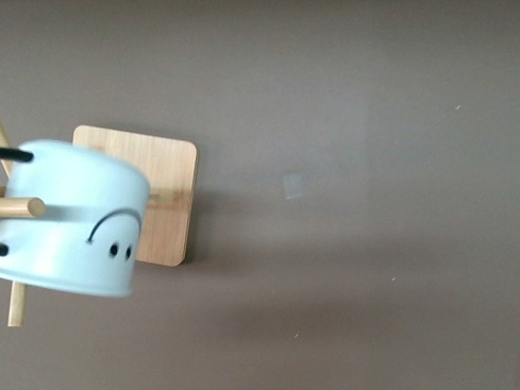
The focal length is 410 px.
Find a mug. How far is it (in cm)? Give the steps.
Location: (78, 249)
Edges: (27, 283), (55, 140)
Apparent size = √((55 - 27)² + (283 - 140)²) = 146 px
Actual size ≈ 8.8 cm
Depth = focal length × actual size / apparent size = 410 × 8.8 / 146 = 24.7 cm
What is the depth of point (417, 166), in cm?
50.3
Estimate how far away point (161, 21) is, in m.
0.500
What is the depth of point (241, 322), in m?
0.549
